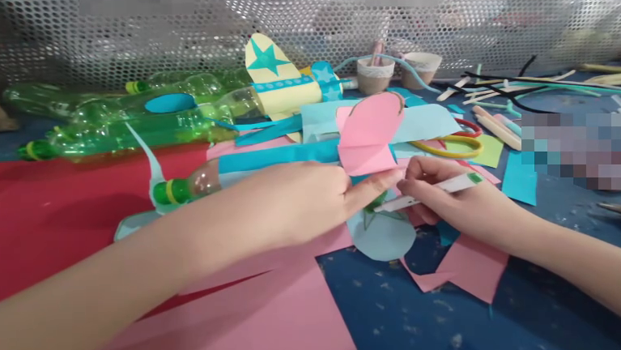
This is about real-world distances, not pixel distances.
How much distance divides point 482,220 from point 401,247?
0.074 m

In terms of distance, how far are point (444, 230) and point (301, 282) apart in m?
0.134

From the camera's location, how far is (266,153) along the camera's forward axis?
23.9 cm

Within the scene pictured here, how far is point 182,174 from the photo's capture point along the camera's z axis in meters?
0.283

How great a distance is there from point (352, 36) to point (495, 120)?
2.371 feet

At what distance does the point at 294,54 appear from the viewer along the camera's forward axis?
85.2 centimetres

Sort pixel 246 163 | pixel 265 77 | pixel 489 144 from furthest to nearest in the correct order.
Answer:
pixel 265 77 > pixel 489 144 > pixel 246 163

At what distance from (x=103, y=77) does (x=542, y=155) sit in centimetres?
85.2

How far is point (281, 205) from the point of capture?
15.2 centimetres

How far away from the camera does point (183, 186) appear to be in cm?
25.6

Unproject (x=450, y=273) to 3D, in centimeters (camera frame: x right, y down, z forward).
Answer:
(11.1, 10.1, 21.1)

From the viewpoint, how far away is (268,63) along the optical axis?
0.397 m

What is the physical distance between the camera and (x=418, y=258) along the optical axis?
223 mm

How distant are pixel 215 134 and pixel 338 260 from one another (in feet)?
0.894

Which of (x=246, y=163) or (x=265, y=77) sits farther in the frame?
(x=265, y=77)

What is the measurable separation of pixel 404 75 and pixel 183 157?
16.89 inches

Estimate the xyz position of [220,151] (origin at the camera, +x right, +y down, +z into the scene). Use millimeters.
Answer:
(-114, -42, 343)

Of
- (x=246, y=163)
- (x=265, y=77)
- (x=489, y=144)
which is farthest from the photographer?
(x=265, y=77)

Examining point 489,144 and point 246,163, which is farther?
point 489,144

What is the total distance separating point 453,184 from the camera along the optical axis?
0.639 ft

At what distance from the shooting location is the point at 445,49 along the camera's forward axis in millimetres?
615

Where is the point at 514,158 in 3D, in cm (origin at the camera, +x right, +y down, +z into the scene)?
(25.9, -2.6, 29.6)
